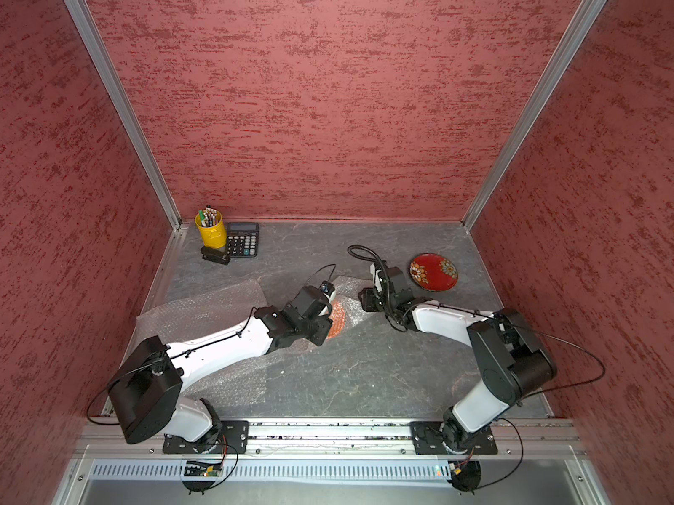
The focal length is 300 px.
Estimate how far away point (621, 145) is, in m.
0.665
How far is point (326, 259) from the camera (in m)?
1.123
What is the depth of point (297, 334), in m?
0.624
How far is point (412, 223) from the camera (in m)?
1.251
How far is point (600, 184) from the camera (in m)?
0.709
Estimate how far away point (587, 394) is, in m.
0.736
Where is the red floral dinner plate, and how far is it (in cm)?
(434, 272), 107.0 cm
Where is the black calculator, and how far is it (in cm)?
(242, 239), 114.1 cm
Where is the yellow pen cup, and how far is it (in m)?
(213, 237), 1.086 m
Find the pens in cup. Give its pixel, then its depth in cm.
(208, 216), 101.1 cm
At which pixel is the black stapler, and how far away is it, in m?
(218, 256), 1.083 m
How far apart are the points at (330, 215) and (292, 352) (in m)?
0.594
